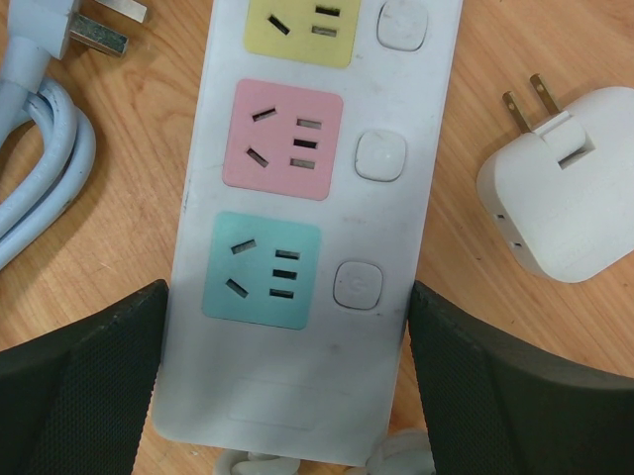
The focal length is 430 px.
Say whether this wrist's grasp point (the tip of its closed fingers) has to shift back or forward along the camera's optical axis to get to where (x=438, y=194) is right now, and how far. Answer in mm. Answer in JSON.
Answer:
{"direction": "forward", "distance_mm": 19}

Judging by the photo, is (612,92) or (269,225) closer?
(269,225)

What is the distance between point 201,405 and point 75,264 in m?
0.075

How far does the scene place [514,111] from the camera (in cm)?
16.1

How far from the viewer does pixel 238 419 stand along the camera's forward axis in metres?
0.136

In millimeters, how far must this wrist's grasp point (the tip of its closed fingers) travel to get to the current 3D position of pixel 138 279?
60

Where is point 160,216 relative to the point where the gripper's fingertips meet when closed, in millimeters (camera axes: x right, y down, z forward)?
(-49, -27, 12)

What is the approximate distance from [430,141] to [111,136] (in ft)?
0.381

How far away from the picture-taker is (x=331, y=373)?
5.40 inches

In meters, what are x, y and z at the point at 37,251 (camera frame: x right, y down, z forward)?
(-0.107, 0.005, 0.159)

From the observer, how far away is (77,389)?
0.283ft

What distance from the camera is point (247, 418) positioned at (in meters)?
0.137

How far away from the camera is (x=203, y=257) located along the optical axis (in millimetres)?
133

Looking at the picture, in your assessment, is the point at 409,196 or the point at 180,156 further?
the point at 180,156

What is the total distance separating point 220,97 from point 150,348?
8.0 centimetres

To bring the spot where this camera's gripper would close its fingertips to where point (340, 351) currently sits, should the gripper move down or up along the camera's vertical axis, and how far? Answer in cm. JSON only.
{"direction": "down", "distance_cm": 1.8}

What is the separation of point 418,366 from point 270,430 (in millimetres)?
52

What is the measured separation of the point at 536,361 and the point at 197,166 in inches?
4.08

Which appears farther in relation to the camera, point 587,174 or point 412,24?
point 587,174

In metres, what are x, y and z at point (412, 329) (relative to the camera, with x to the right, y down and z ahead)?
(0.031, 0.029, 0.138)

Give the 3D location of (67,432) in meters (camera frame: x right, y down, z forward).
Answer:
(-0.050, 0.039, 0.083)

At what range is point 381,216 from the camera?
136 millimetres

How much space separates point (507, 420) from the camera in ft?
0.248

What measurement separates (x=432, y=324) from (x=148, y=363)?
3.28 inches

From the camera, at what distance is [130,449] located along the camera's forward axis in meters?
0.113
